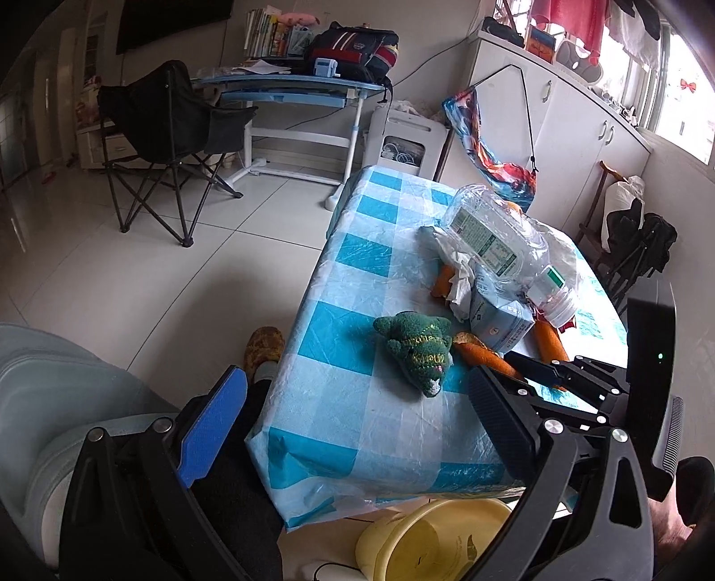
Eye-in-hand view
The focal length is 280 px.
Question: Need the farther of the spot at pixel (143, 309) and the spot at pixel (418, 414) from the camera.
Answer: The spot at pixel (143, 309).

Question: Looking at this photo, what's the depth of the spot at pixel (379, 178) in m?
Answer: 0.459 m.

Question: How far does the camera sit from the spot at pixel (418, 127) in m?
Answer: 1.090 m.

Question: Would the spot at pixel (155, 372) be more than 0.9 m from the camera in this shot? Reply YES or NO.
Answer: NO.

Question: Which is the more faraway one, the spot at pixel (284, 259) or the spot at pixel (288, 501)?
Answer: The spot at pixel (284, 259).

